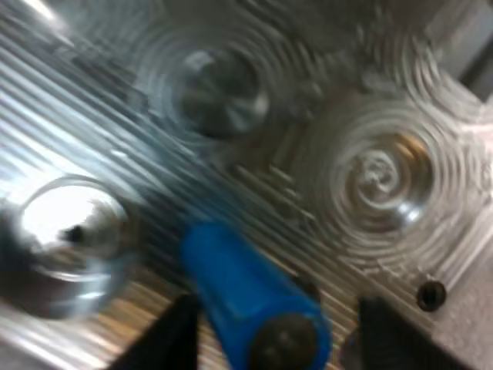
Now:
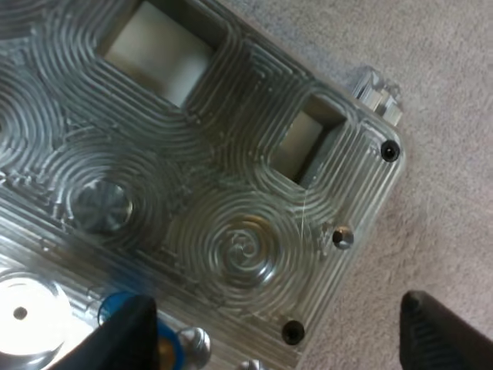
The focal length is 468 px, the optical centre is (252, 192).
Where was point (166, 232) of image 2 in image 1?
[280, 146]
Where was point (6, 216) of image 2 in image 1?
[66, 102]
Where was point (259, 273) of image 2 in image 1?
[398, 214]
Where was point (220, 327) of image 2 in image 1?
[336, 280]
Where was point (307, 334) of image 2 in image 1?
[448, 299]
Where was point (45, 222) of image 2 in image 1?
[120, 116]
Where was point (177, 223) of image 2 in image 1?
[296, 135]
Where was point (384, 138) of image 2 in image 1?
out of view
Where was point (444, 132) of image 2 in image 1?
out of view
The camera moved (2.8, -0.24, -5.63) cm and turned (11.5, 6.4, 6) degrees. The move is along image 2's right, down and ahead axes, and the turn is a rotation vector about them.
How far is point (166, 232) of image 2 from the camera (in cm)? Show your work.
In image 1: (280, 146)
Lens distortion: small
With the camera's turn undone = (280, 146) rotated by (-11.5, -6.4, -6) degrees = (228, 240)
Disparity in x = 228 - 166 = 62 px
Pixels from centre = 228 - 252 = -24 px
Depth = (focal length · move right - pixels from centre · move ahead) / disparity = (468 · 2.8 - (-24) · (-5.63)) / 62 = (1310.4 - 135.12) / 62 = 1175.28 / 62 = 19.0 cm
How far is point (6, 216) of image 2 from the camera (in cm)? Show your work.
In image 1: (66, 102)
Lens distortion: small
With the camera's turn undone = (66, 102) rotated by (-11.5, -6.4, -6) degrees = (2, 218)
Disparity in x = 2 - 6 = -4 px, too small to triangulate
Depth ≈ 17.5 cm
